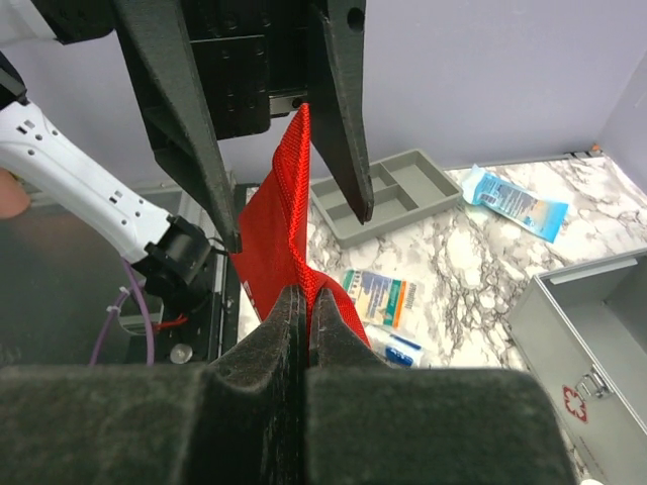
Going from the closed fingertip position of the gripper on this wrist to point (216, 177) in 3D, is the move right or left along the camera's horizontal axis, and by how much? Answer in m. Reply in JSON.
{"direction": "left", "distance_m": 0.034}

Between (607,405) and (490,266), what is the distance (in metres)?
0.262

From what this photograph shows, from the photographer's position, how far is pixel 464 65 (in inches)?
25.75

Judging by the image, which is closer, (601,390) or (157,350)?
(601,390)

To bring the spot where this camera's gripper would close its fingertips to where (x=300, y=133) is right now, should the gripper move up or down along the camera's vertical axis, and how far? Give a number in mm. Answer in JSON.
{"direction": "up", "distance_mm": 60}

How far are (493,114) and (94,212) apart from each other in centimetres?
67.5

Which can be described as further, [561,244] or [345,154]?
[561,244]

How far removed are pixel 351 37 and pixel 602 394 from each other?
1.339 feet

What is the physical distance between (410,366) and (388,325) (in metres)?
0.070

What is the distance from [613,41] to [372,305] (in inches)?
23.54

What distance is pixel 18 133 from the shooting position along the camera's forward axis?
0.378 metres

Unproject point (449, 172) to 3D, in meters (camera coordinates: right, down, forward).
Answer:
(0.233, -0.139, 0.750)

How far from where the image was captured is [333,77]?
0.158 metres

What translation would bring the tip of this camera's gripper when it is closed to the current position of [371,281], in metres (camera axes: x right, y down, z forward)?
(0.073, 0.034, 0.442)

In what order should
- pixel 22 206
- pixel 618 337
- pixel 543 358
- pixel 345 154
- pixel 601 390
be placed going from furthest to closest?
pixel 22 206 > pixel 618 337 > pixel 543 358 > pixel 601 390 > pixel 345 154

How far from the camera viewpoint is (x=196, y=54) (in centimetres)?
16.9

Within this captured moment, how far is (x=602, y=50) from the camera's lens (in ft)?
2.167

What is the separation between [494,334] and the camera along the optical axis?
535 millimetres

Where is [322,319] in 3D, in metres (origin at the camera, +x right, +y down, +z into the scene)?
(-0.001, 0.020, 0.105)

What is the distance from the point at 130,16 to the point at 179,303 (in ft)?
1.515

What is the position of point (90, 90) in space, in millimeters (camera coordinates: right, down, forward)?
(-379, -249, 628)

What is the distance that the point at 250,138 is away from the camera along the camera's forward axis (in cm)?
72.6

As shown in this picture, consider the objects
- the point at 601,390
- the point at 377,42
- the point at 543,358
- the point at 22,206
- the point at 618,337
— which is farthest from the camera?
the point at 22,206

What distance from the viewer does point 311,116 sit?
19.3cm

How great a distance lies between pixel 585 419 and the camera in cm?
41.4

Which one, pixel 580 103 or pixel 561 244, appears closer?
pixel 561 244

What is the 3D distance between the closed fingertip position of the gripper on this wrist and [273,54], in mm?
117
